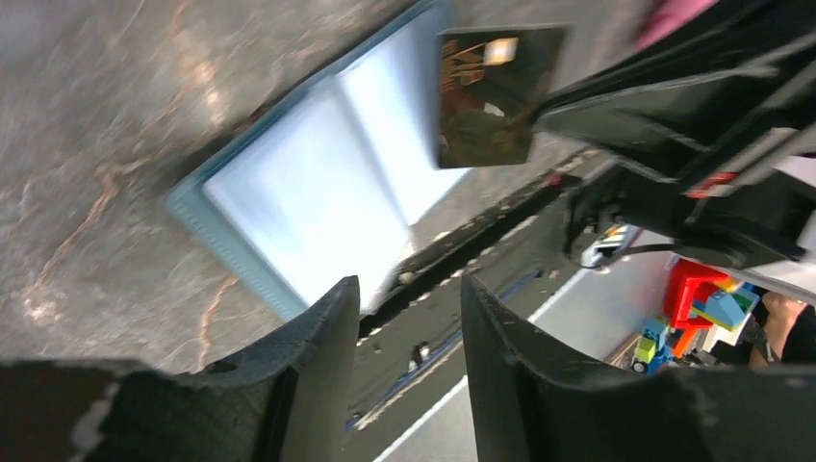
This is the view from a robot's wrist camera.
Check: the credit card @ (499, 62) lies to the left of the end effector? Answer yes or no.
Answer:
no
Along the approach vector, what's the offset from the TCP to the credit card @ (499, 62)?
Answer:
0.087m along the approach axis.
